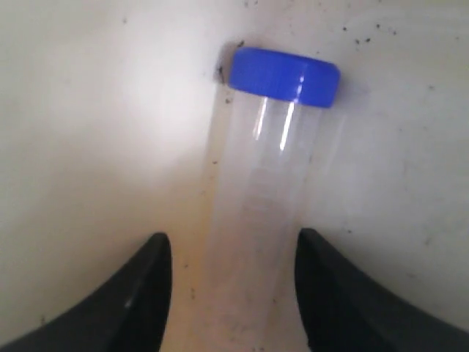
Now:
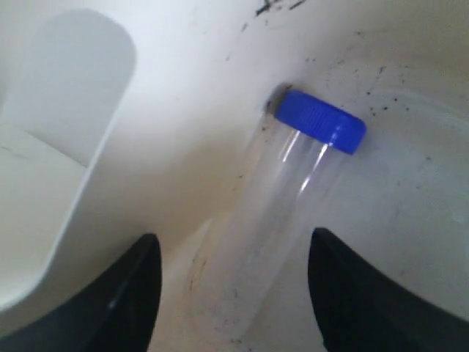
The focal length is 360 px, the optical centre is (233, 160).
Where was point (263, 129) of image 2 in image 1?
[227, 102]
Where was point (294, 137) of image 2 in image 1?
[263, 103]
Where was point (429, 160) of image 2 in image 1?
[434, 90]
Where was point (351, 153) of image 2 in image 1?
[328, 106]
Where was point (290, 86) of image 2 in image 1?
[242, 44]
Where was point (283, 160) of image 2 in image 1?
[258, 132]
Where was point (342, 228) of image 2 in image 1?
[343, 201]
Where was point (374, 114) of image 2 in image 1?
[356, 52]
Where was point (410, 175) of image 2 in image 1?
[412, 116]
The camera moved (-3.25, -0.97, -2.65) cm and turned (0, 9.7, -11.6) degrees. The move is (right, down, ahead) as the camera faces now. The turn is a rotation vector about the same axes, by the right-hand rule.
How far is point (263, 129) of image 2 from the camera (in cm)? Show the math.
Same point in image 1: (227, 102)
Lens distortion: small
With the camera's turn undone = (227, 102) rotated by (0, -9.7, 11.6) degrees = (178, 95)
Parallax in x = 178 - 263 = -85 px
Pixels from centre = 178 - 233 = -55 px
Depth = (focal length * move right - pixels from centre * move ahead) / parallax = (360 * (-3.25) - (-55) * (-2.65)) / (-85) = (-1170 - 145.75) / (-85) = -1315.75 / (-85) = 15.5 cm
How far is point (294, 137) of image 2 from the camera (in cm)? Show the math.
Same point in image 1: (263, 103)
Lens distortion: small
With the camera's turn undone = (263, 103) rotated by (0, -9.7, 11.6) degrees = (213, 104)
Parallax in x = 213 - 294 = -81 px
Pixels from centre = 213 - 233 = -20 px
Depth = (focal length * move right - pixels from centre * move ahead) / parallax = (360 * (-3.25) - (-20) * (-2.65)) / (-81) = (-1170 - 53) / (-81) = -1223 / (-81) = 15.1 cm
